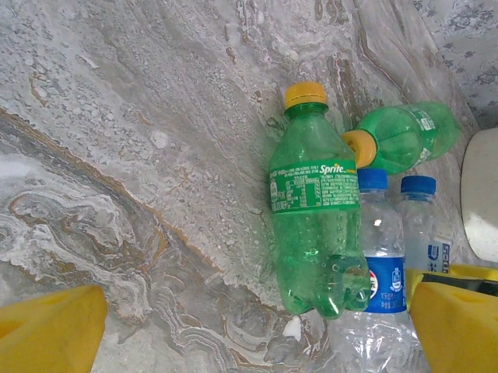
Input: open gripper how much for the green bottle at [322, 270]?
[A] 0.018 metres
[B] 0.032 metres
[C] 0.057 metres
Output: [C] 0.057 metres
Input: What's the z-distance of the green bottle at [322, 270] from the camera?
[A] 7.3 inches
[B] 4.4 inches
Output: [A] 7.3 inches
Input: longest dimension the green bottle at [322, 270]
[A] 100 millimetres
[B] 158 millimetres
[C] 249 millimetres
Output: [B] 158 millimetres
